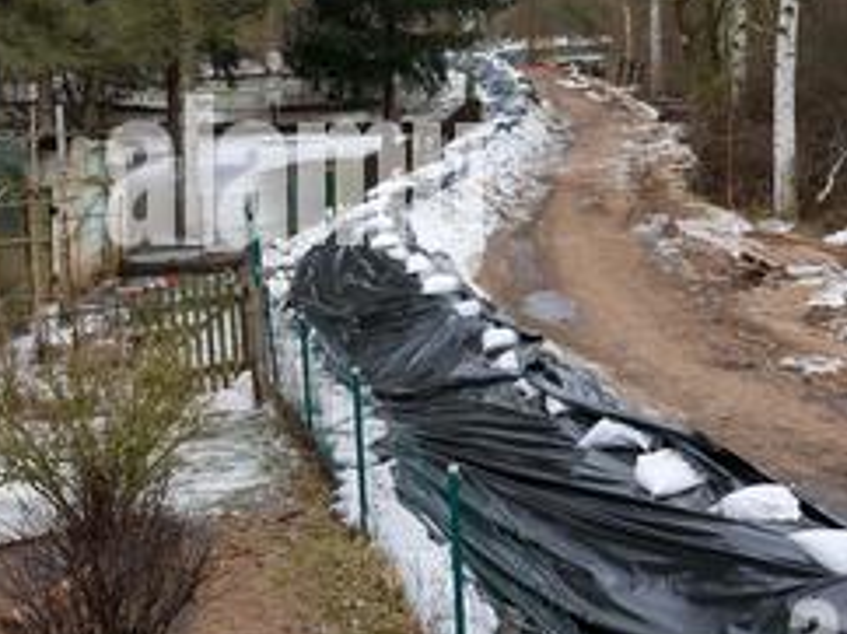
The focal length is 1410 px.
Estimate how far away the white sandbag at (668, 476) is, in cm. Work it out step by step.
Edge pixels: (633, 476), (704, 477)
Actual size ~ 34.2 cm
Apparent size = sqrt((704 - 633)**2 + (477 - 476)**2) = 71 px
Depth = focal length * actual size / apparent size = 1410 * 34.2 / 71 = 679.2 cm
